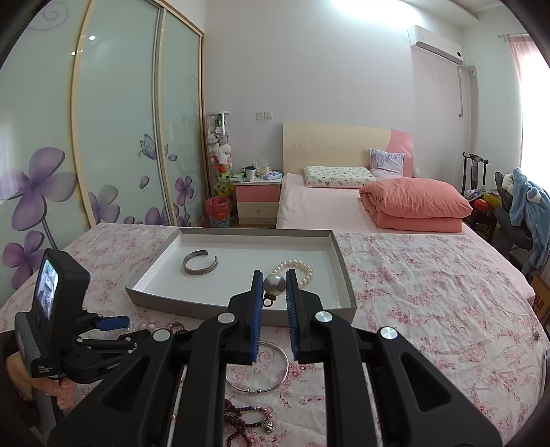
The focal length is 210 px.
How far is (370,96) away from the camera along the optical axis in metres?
1.827

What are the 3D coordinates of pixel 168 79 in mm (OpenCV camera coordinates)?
(-891, -1207, 1316)

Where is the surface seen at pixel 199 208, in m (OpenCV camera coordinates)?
(-0.808, -0.154, 2.199)

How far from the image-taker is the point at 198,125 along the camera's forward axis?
2020 mm

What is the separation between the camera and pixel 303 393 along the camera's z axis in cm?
16.1

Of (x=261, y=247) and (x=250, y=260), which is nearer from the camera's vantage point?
(x=250, y=260)

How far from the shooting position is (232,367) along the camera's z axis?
191 mm

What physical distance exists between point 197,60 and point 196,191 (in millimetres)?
1518

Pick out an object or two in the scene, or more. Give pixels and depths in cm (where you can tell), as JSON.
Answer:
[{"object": "tray", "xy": [155, 292]}, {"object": "grey pearl pendant", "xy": [274, 284], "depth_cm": 11.7}]

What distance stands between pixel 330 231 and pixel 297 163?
186.4cm

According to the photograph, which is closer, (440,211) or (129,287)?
(129,287)

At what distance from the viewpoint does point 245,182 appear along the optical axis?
2.016 m

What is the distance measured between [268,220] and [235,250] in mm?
1729

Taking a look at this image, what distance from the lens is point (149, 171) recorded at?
1337mm

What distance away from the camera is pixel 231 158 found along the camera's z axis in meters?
2.268

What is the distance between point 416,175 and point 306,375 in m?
2.520

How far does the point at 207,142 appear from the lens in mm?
2061

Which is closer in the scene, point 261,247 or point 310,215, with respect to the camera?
point 261,247
